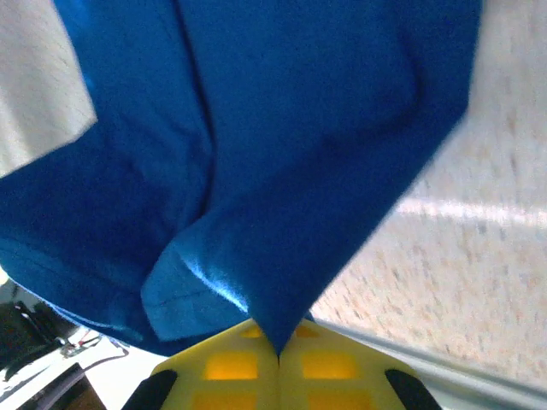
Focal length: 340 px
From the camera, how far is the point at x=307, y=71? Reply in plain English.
From where the picture was taken, the point at x=307, y=71 is about 0.147 meters away.

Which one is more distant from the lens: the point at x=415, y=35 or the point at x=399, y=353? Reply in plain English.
Between the point at x=415, y=35 and the point at x=399, y=353, the more distant from the lens is the point at x=399, y=353.

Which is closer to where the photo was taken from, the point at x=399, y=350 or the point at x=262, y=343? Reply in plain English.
Depth-wise, of the point at x=399, y=350 and the point at x=262, y=343, the nearer is the point at x=262, y=343.

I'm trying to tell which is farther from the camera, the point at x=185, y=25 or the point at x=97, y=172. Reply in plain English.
Measured from the camera, the farther of the point at x=185, y=25 and the point at x=97, y=172 is the point at x=97, y=172.

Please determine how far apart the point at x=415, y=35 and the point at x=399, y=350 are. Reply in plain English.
Measured in 3D, the distance from the point at x=415, y=35 to the point at x=399, y=350 is 0.165 meters.

